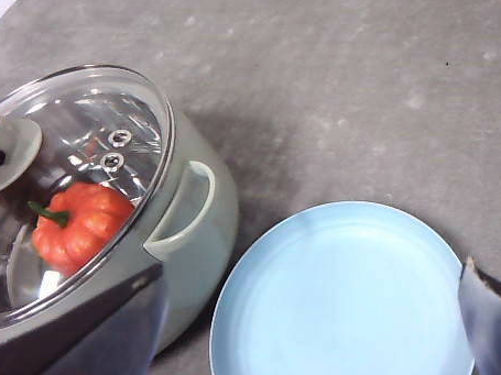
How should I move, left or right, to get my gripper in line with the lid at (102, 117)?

Left.

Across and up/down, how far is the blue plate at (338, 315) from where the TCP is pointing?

2.0 cm right, 16.4 cm down.

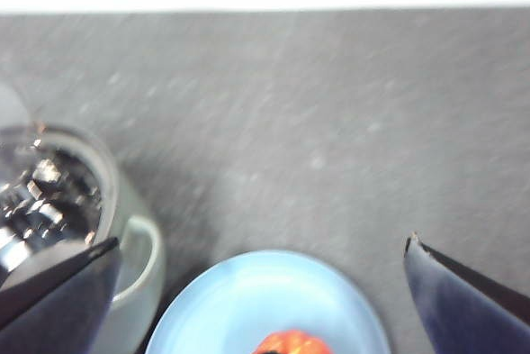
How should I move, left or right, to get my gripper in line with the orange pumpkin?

Right.

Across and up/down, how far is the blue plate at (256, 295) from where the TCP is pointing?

0.7 cm left, 17.3 cm down.

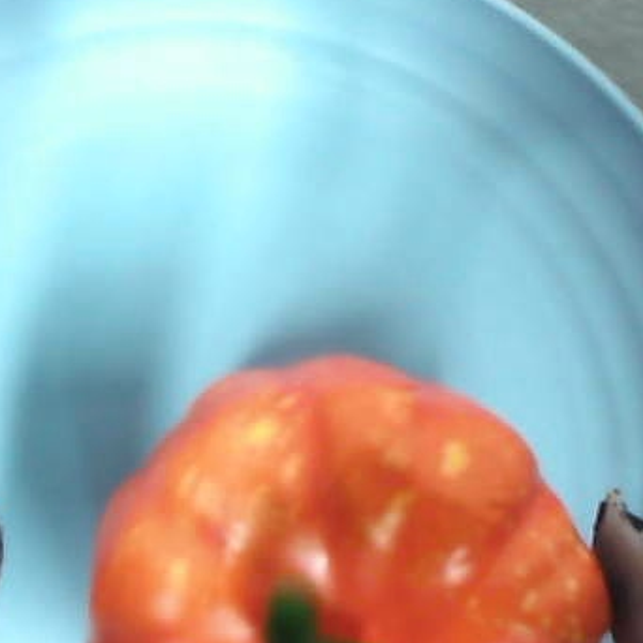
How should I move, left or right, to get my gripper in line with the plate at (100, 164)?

Left.

